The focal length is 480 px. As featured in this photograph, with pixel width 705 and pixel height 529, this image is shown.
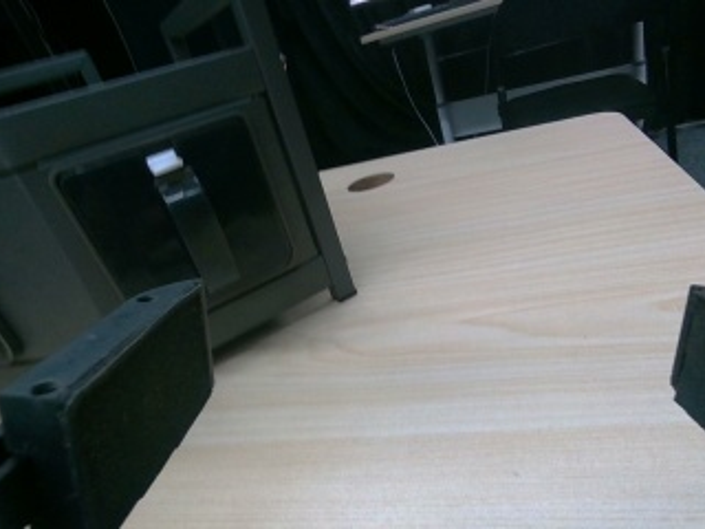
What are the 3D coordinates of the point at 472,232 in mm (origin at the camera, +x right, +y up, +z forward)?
(118, 31, 464)

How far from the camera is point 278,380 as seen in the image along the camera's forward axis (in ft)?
1.113

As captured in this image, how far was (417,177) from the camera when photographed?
68.0 cm

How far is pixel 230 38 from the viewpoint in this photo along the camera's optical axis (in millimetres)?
1714

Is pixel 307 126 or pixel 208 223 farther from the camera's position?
pixel 307 126

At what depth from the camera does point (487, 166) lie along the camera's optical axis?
639mm

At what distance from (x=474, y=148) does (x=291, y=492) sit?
2.034 ft

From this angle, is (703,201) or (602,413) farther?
(703,201)

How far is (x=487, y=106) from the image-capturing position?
201.3cm

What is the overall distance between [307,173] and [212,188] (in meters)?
0.073

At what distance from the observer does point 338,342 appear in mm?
359

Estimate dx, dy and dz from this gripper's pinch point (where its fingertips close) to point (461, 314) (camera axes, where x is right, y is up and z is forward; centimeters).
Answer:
(6.0, -2.9, 23.2)

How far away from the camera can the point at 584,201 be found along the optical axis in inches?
17.76

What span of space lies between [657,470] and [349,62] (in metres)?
2.291

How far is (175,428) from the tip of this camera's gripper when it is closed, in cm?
6.0

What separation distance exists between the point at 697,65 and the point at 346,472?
2.560m

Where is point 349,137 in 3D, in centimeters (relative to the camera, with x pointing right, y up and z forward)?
(-1.3, 63.4, 241.5)

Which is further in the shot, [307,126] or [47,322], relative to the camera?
[307,126]

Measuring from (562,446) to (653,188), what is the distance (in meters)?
0.326

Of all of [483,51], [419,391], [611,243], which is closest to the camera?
[419,391]

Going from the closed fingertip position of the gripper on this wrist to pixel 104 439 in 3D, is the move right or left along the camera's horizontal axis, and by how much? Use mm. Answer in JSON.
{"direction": "left", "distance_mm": 52}

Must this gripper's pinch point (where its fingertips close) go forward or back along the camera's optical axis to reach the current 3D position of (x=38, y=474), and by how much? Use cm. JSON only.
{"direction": "back", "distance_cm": 4.9}

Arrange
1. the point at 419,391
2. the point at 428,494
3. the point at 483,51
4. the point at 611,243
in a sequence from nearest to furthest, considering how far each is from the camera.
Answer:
the point at 428,494, the point at 419,391, the point at 611,243, the point at 483,51

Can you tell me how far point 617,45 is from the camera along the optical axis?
1806 mm

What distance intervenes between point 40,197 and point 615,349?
34.0 centimetres

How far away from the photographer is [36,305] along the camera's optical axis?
12.69 inches

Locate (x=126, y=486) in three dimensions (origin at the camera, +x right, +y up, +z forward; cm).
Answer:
(-3.2, -3.2, 7.1)
